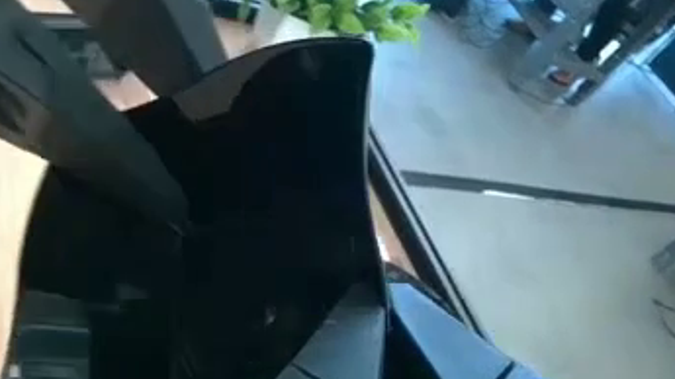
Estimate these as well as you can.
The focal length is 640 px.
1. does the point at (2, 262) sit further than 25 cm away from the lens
yep
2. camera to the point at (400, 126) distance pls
about 251.4 cm
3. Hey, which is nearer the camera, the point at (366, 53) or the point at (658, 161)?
the point at (366, 53)
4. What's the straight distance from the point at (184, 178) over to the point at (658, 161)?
about 421.0 cm
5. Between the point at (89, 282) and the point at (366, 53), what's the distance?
about 8.1 cm
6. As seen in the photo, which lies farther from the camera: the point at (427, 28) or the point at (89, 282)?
the point at (427, 28)
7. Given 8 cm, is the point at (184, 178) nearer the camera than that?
nope
